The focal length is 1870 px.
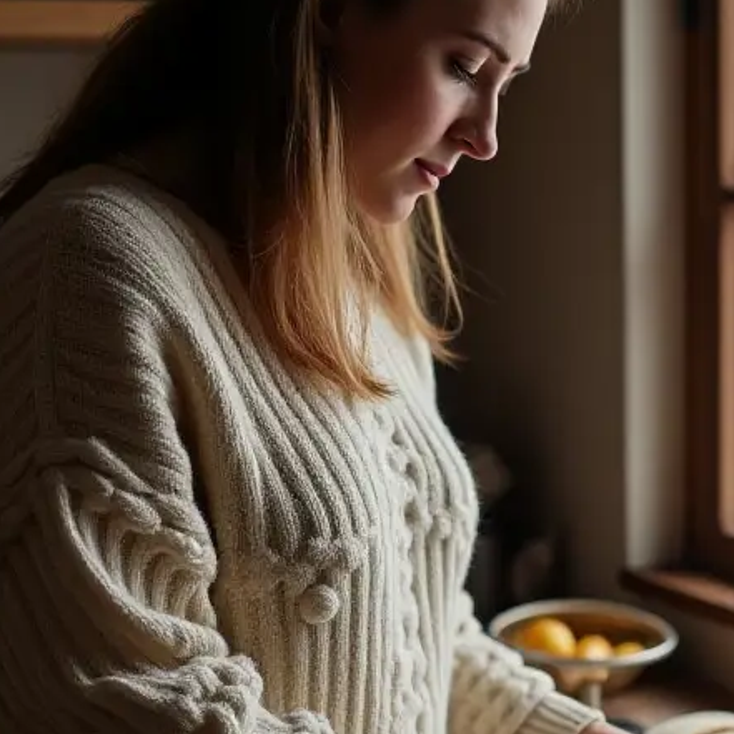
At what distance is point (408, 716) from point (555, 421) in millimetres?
1037

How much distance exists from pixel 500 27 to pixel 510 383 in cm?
119

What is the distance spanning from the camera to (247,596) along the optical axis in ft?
3.97

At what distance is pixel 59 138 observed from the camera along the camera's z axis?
1.32 meters

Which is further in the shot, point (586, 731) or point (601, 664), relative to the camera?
point (601, 664)

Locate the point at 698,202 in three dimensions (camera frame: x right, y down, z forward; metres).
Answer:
(0.38, -0.19, 2.13)

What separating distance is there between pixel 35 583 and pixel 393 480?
0.31m

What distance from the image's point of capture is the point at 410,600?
134 cm

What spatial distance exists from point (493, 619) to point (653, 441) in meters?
0.28

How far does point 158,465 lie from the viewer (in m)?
1.13

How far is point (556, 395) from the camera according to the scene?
91.1 inches

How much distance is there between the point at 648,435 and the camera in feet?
7.10

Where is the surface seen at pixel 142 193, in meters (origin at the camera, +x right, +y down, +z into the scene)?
(-0.14, -0.11, 1.23)

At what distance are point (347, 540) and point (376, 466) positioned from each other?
83mm

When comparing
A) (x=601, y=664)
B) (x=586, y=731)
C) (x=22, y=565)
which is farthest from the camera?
(x=601, y=664)

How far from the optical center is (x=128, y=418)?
1.12 m

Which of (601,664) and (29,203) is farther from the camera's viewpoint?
(601,664)

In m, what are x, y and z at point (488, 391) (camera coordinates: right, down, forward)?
(0.16, 0.03, 2.48)

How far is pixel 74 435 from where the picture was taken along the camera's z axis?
43.8 inches

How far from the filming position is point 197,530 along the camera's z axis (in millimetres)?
1144

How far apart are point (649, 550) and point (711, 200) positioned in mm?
415

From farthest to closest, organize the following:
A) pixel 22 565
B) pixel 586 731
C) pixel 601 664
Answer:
1. pixel 601 664
2. pixel 586 731
3. pixel 22 565

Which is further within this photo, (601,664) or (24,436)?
(601,664)
